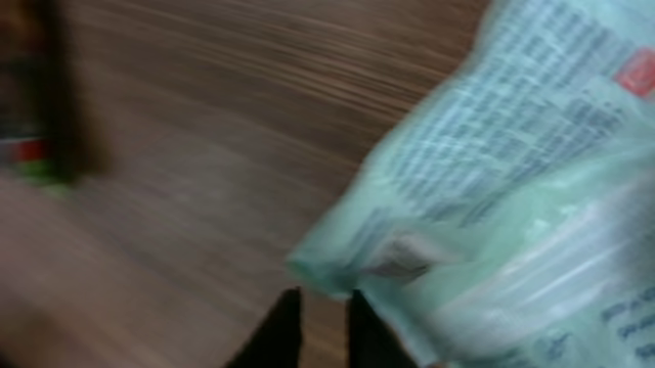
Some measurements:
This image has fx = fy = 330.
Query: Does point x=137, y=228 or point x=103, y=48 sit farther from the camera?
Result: point x=137, y=228
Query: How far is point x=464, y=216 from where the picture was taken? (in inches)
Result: approximately 2.8 inches
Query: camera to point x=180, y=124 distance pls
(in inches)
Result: approximately 4.8 inches
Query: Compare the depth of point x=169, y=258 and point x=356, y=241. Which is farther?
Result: point x=169, y=258
